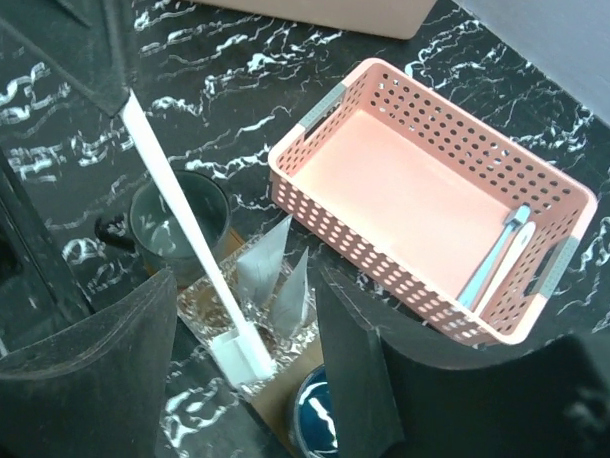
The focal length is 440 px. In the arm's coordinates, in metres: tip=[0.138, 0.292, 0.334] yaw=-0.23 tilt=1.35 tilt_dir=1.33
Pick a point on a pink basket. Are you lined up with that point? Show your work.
Pink basket: pixel (400, 178)
Where the gripper would land if it went straight down: (229, 321)
Offset right in the image ≈ 0.213 m
Offset up in the image ≈ 0.240 m
Image right, in the arm's axes = (cos(yaw), sin(yaw)) = (cos(-0.23), sin(-0.23)) = (0.974, -0.228)
Image up, in the arm's axes = (-sin(yaw), cos(yaw)) = (0.228, 0.974)
Move = offset right × image right + offset up × image up = 0.213 × (0.974, -0.228) + 0.240 × (0.228, 0.974) = (0.262, 0.185) m
New position = tip + move = (0.138, 0.292) + (0.262, 0.185) = (0.400, 0.477) m
Distance to move = √(0.262² + 0.185²) = 0.321 m
Lined up (within 0.02 m)? 0.321 ≥ 0.02, so no
